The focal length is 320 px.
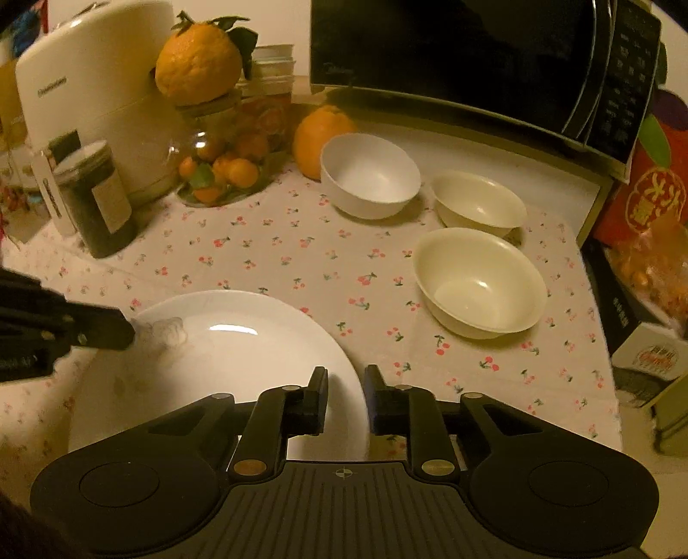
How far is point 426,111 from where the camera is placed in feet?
1.300

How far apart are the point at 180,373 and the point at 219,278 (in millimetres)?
121

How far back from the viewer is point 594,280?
526 millimetres

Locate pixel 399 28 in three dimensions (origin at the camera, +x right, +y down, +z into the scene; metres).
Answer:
(0.063, -0.313, 0.273)

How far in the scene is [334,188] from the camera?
0.310 metres

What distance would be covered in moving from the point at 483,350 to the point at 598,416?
121mm

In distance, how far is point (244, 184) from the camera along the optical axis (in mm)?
356

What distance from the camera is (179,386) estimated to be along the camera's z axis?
0.167m

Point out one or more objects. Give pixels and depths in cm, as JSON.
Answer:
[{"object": "round white ceramic plate", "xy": [240, 344], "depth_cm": 18.3}, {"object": "cream bowls", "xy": [479, 282], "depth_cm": 27.7}]

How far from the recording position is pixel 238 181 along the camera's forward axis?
351 mm

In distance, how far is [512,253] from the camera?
0.258 m

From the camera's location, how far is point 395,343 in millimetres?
239

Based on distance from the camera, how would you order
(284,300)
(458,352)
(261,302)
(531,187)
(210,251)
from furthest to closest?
(531,187) → (210,251) → (284,300) → (458,352) → (261,302)

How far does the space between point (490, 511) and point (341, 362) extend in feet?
0.384

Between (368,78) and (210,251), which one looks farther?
(368,78)

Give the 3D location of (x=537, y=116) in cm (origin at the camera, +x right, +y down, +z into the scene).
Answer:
(23.4, -22.0, 29.4)

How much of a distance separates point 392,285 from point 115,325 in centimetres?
21.8

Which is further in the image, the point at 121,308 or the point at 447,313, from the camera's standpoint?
the point at 121,308
